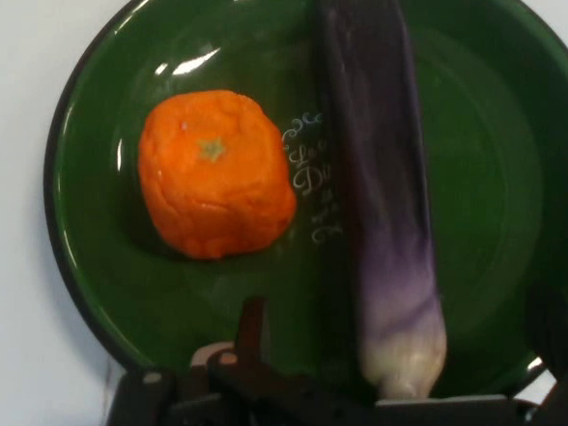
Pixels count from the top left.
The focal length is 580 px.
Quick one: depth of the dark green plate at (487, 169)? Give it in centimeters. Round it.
25 centimeters
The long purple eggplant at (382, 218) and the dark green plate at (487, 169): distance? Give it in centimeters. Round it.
7 centimeters
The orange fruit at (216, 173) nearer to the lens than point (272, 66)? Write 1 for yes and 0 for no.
1
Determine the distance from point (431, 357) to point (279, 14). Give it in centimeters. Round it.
17 centimeters
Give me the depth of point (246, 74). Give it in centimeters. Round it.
27 centimeters
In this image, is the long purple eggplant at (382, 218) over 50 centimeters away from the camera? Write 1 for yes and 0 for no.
0
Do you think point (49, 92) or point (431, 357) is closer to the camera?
Point (431, 357)
